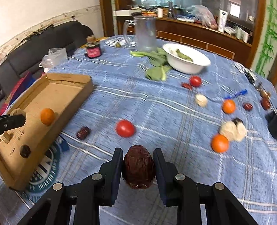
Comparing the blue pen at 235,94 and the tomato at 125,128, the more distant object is the blue pen.
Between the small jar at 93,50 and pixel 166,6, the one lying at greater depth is pixel 166,6.
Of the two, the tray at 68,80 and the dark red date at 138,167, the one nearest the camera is the dark red date.
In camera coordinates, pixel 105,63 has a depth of 0.422 meters.
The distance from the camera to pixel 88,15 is 1.204 meters.
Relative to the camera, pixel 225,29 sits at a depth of 0.618 meters.
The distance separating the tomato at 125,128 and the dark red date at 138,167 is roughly 0.126 meters.
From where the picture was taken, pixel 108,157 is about 0.200 meters away.
